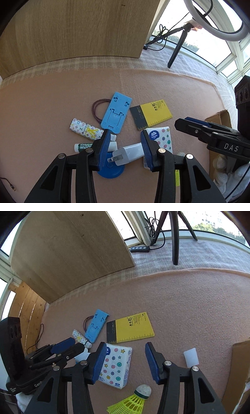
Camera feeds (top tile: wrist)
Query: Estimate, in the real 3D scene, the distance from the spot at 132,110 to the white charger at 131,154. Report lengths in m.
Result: I get 0.099 m.
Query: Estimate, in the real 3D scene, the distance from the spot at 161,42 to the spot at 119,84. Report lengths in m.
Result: I get 0.338 m.
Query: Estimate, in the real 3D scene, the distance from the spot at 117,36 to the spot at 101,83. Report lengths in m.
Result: I get 0.137 m.
